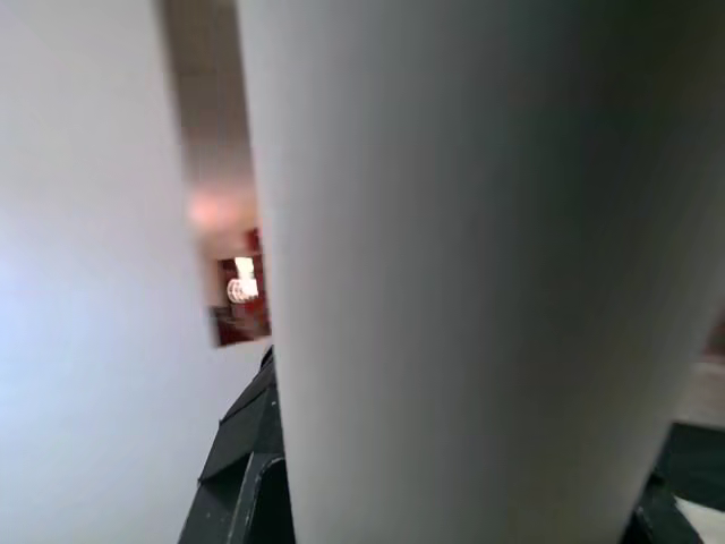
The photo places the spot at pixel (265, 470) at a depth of 63 mm.
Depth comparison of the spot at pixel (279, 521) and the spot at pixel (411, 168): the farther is the spot at pixel (279, 521).
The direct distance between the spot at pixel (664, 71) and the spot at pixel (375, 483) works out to 52 mm.
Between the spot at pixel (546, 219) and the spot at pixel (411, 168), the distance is 13 mm.
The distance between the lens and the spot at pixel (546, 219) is 40 mm.
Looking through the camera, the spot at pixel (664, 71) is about 37 mm away.
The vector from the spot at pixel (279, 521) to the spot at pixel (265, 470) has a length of 7 mm.
